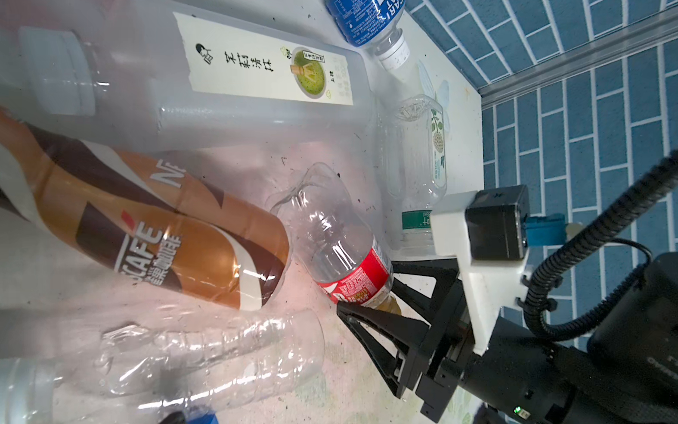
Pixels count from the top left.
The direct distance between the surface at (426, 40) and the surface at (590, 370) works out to 18 inches.
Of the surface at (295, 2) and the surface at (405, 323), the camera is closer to the surface at (405, 323).
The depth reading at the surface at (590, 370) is 6 inches.
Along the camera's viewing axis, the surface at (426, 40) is 19 inches out.
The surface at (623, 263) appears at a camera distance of 20 inches.
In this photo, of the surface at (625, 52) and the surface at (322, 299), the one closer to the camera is the surface at (322, 299).
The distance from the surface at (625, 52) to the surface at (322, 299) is 27 inches.
